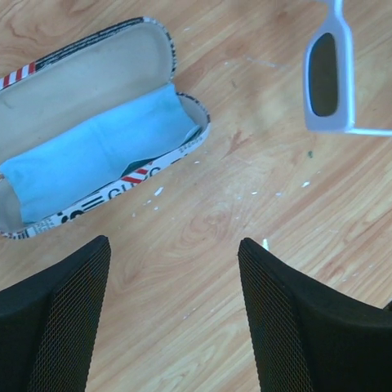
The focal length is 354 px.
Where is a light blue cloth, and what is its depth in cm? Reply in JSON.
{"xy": [99, 147], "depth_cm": 25.2}
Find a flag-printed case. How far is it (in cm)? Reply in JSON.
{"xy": [74, 121], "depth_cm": 25.3}
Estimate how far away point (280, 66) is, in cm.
28.9
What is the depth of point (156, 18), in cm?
27.0
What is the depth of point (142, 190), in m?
0.28
